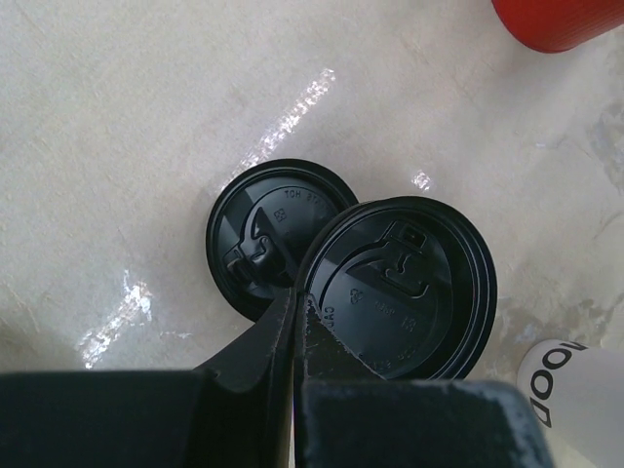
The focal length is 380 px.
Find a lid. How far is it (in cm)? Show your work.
Position in the image: (267, 216)
Opposite edges: (218, 288), (316, 164)
Span in pixels = √((316 - 218)² + (288 - 164)²) = 158 px
True span ≈ 8.4 cm
Depth = focal length × true span / span in pixels = 380 × 8.4 / 158 = 20.2 cm
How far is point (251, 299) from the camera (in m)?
0.203
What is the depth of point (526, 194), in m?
0.273
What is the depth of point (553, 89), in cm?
27.5
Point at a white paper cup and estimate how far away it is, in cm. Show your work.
Position in the image: (570, 380)
Opposite edges: (570, 342), (570, 444)
Span in pixels = 444 - 342 = 102 px
True span ≈ 6.4 cm
Depth = focal length × true span / span in pixels = 380 × 6.4 / 102 = 23.8 cm
